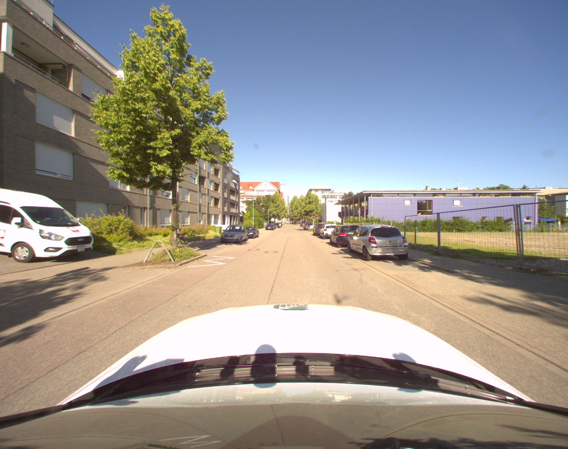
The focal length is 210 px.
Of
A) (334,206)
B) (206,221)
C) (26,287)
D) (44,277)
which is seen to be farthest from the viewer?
(334,206)

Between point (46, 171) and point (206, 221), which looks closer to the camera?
point (46, 171)

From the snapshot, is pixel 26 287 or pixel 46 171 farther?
pixel 46 171

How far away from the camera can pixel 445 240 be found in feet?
48.4

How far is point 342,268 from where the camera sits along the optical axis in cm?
746

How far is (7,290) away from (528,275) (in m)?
13.0

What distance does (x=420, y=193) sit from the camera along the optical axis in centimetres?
3829

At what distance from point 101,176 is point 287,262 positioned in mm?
16664

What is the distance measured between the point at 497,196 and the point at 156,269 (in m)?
55.7

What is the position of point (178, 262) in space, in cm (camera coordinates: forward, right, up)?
(840, -434, -152)

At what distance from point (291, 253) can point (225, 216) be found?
122 feet

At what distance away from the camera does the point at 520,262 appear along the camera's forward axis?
7726 millimetres

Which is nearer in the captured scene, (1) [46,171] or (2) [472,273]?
(2) [472,273]

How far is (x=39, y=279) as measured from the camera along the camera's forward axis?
18.9 feet

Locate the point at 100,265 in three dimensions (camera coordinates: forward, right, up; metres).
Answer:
(7.57, -6.69, -1.49)

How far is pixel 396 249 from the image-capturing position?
8379 millimetres

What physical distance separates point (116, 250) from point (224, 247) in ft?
18.9

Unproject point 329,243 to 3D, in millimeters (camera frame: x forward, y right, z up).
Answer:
(17003, 3355, -1615)

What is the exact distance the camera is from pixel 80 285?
545cm

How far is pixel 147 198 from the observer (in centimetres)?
2083

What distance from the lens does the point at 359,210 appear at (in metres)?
42.7

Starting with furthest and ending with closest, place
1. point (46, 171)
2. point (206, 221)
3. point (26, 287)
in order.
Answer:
point (206, 221)
point (46, 171)
point (26, 287)

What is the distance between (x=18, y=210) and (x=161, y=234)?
10.7 m
